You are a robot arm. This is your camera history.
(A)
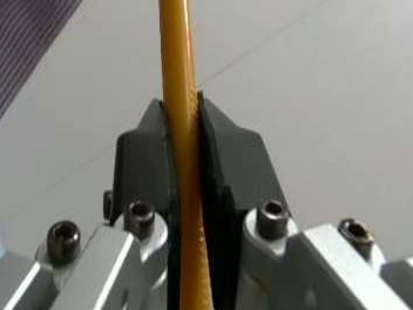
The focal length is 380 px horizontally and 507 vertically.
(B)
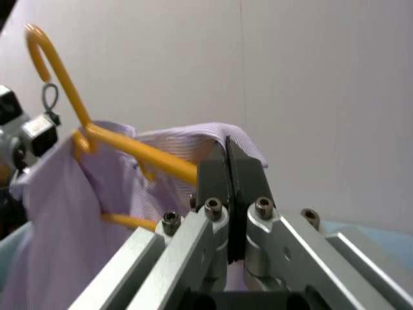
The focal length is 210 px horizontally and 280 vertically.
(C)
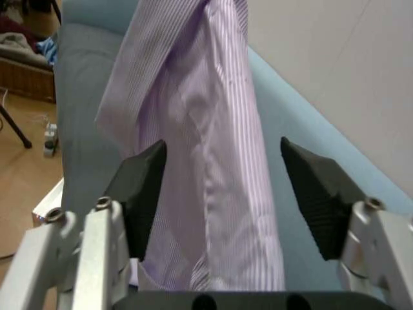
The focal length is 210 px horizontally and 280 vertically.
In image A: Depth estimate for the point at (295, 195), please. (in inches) Approx. 26.8 in
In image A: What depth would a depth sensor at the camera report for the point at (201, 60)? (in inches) Approx. 28.1 in
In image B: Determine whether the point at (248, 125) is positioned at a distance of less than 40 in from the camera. Yes
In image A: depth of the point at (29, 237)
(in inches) Approx. 21.9 in
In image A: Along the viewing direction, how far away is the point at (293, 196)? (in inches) Approx. 26.7 in
